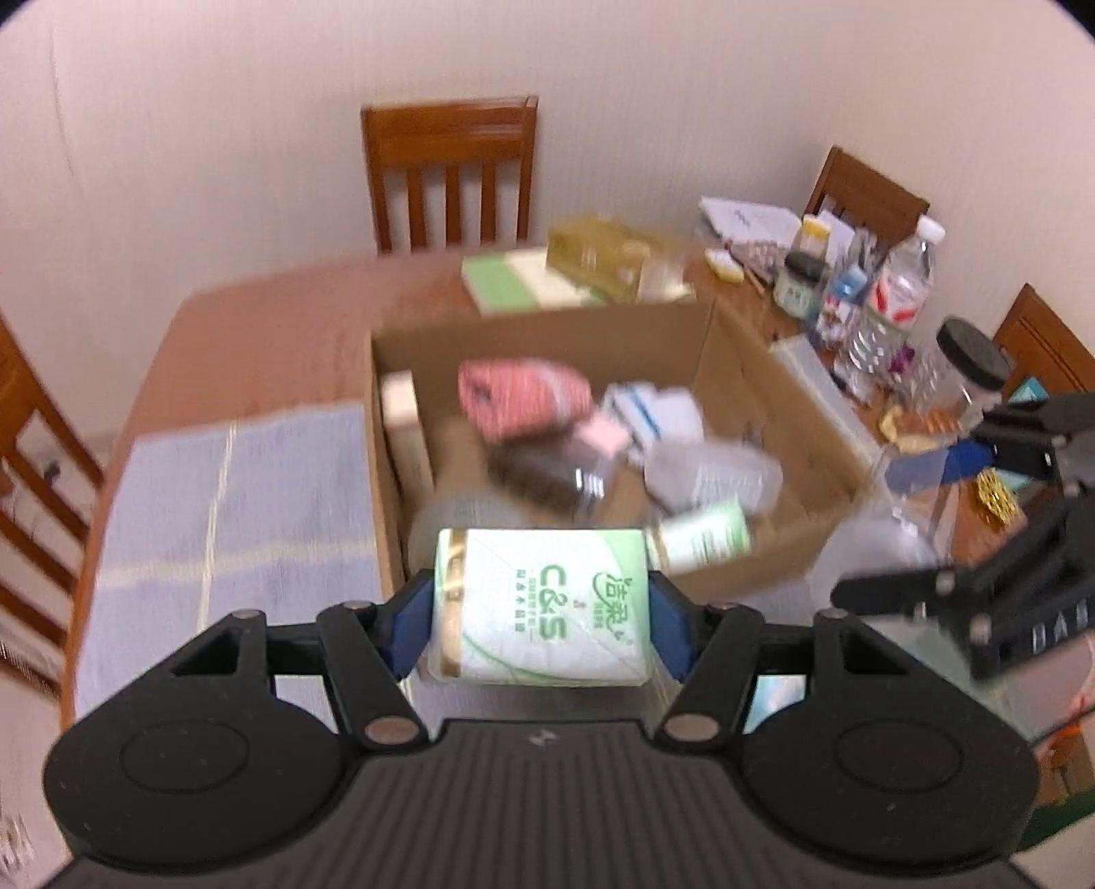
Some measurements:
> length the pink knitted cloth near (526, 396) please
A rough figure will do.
9 centimetres end to end.
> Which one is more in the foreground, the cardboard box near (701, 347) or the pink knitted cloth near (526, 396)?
The pink knitted cloth is closest.
